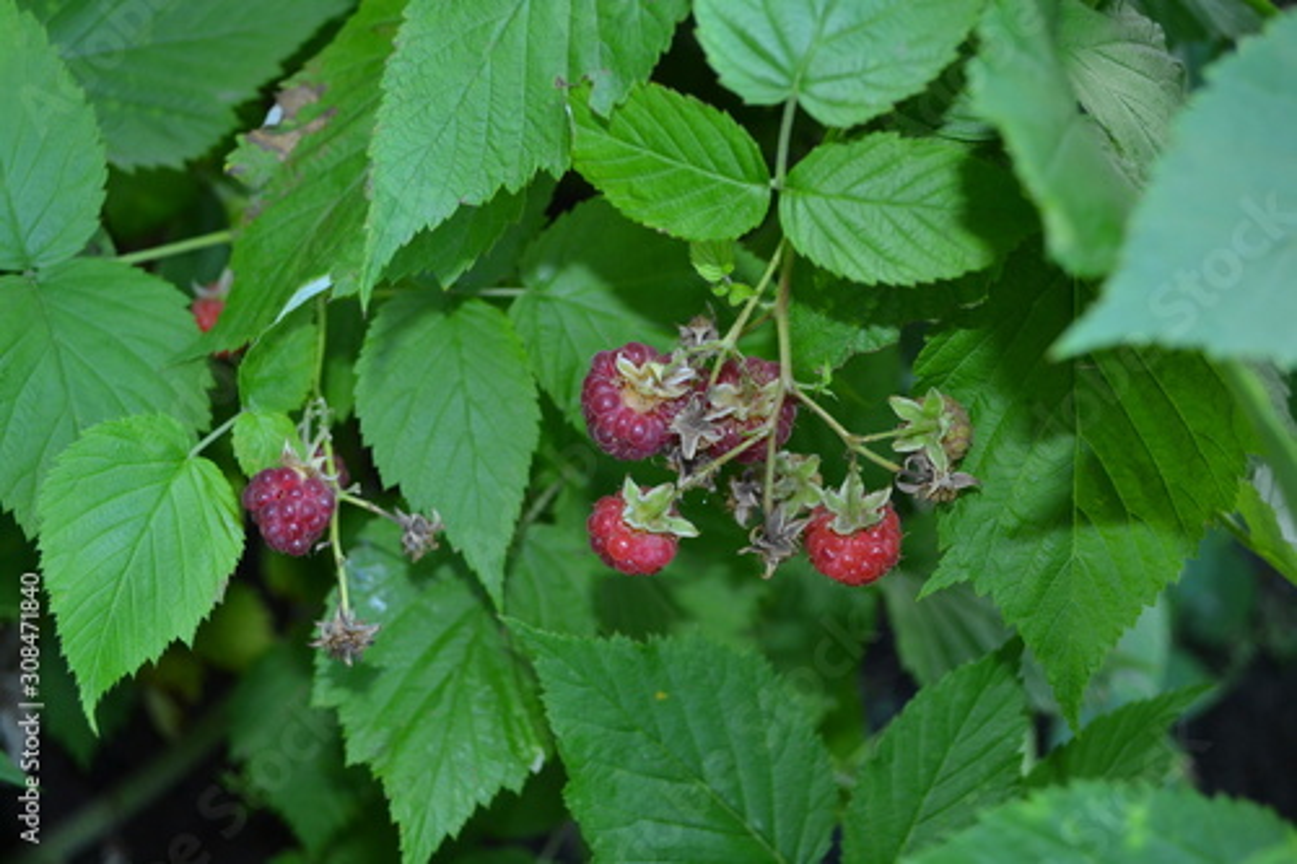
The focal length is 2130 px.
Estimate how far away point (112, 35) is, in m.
0.47
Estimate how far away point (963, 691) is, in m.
0.41
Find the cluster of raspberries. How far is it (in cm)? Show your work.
Location: (696, 439)
Edge pixels: (582, 387), (893, 564)
Size in pixels = √((893 − 582)² + (564 − 387)²) = 358 px
Real size ≈ 6.1 cm
Depth = focal length × real size ÷ size in pixels = 2130 × 6.1 ÷ 358 = 36.3 cm
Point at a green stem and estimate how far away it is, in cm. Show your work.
Location: (782, 377)
Edge pixels: (769, 512), (789, 252)
Size in pixels = √((789 − 769)² + (512 − 252)²) = 261 px
Real size ≈ 4.4 cm
Depth = focal length × real size ÷ size in pixels = 2130 × 4.4 ÷ 261 = 35.9 cm
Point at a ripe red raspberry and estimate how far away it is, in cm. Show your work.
Location: (634, 400)
Edge pixels: (616, 455), (649, 348)
Size in pixels = √((649 − 616)² + (455 − 348)²) = 112 px
Real size ≈ 1.9 cm
Depth = focal length × real size ÷ size in pixels = 2130 × 1.9 ÷ 112 = 36.1 cm
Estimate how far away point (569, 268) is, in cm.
42.9
